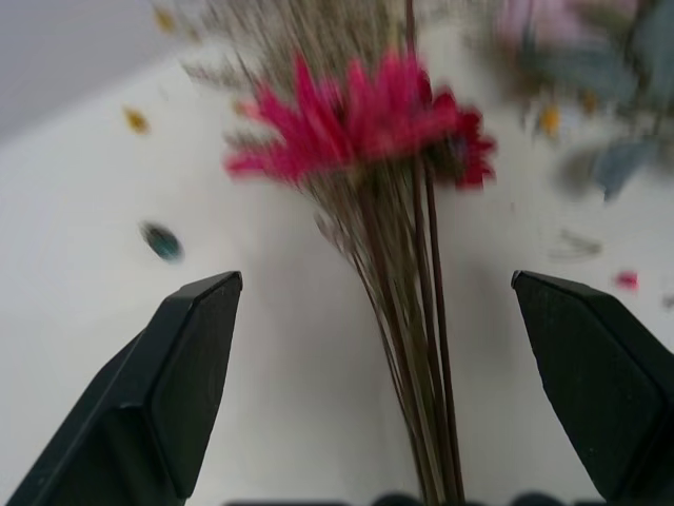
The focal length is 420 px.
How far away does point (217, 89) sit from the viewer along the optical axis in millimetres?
213

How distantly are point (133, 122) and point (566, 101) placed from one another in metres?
0.21

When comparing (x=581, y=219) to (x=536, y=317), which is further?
(x=581, y=219)

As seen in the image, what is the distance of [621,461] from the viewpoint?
0.07m

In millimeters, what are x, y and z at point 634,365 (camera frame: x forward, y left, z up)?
(64, -46, -17)

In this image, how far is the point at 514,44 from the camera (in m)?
0.14

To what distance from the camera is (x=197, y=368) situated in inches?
2.93

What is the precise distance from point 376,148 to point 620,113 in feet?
0.34

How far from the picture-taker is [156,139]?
0.21 m

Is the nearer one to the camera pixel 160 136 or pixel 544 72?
pixel 544 72

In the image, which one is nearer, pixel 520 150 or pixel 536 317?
pixel 536 317

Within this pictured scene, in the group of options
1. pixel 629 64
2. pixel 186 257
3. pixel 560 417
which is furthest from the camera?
pixel 186 257

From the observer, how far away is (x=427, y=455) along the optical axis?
0.424 ft

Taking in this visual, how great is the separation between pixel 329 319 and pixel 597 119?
12.8 centimetres

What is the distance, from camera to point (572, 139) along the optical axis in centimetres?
16.4

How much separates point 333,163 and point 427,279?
5.2cm

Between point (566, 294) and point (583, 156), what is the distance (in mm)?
103

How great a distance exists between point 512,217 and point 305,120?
0.09 meters

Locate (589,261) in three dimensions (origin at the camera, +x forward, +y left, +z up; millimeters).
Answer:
(149, -91, -3)

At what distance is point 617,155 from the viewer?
0.483 ft

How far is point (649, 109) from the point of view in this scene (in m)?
0.14

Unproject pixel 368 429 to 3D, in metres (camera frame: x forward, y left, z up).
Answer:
(0.142, -0.011, -0.060)

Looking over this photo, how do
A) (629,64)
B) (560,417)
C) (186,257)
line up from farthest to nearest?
(186,257)
(629,64)
(560,417)
